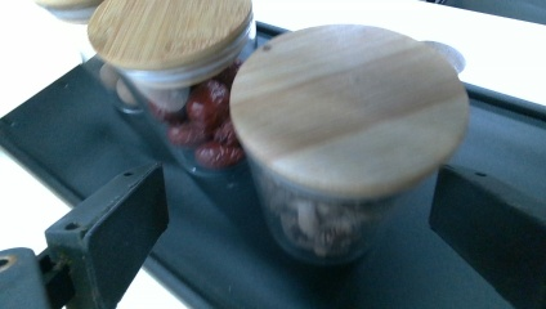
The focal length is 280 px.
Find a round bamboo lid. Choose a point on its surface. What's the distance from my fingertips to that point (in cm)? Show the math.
Where the fingertips would meet: pixel (294, 170), depth ≈ 11.2 cm
Round bamboo lid: pixel (349, 99), depth ≈ 8.1 cm
Forward = object depth - fingertip depth = 8.1 - 11.2 = -3.1 cm
Right of the fingertips ≈ 1.3 cm
Down from the fingertips ≈ -2.2 cm
Distance = √(forward² + right² + down²) = √((-3.1)² + 1.3² + (-2.2)²) = 4.0 cm
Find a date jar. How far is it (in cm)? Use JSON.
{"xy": [173, 43], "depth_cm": 10.1}
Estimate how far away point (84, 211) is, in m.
0.063
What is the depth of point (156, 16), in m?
0.112
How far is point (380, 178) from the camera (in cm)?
6.6
